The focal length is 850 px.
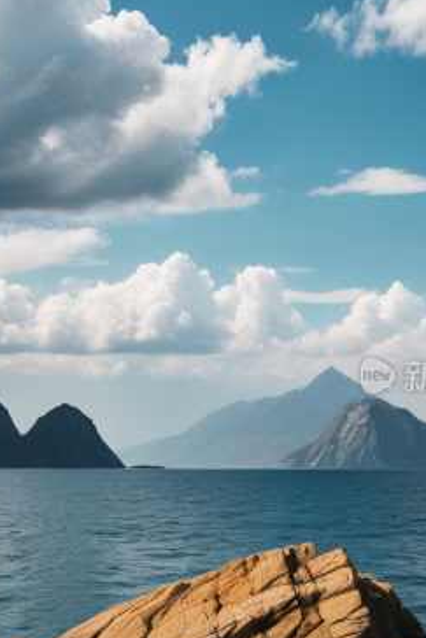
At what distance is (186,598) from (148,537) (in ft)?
179

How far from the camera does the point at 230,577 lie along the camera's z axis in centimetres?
2432

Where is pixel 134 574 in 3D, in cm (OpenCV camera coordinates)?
(-490, 1607, 5142)

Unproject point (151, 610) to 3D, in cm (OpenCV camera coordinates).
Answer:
(-178, 855, 2390)

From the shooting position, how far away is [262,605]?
2207 cm

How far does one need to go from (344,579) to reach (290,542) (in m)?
47.9

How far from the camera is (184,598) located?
949 inches

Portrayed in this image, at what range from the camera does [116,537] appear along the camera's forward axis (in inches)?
3016

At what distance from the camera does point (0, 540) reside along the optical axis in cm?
7391

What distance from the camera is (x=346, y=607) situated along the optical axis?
2157 centimetres

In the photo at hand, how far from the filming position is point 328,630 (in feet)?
69.4

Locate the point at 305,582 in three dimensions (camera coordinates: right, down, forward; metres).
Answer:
(2.53, 7.36, 22.98)

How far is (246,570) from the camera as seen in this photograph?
79.9 feet

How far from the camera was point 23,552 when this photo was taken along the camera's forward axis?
64.2 m
